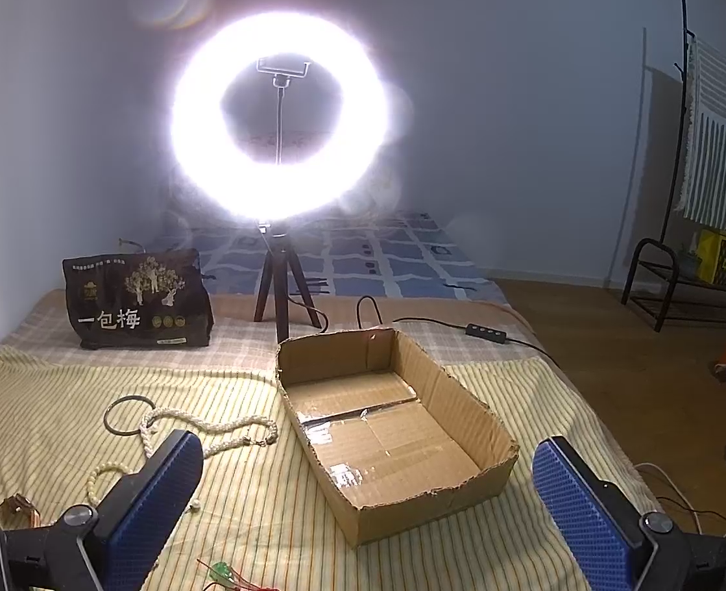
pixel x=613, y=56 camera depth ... 151.7 cm
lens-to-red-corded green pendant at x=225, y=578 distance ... 24.4 cm
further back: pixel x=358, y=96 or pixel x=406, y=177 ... pixel x=406, y=177
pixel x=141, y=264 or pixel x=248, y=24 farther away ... pixel x=141, y=264
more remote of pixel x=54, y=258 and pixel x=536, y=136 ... pixel x=536, y=136
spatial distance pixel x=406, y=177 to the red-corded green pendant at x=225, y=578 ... 175.4 cm
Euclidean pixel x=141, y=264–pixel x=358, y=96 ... 38.5 cm
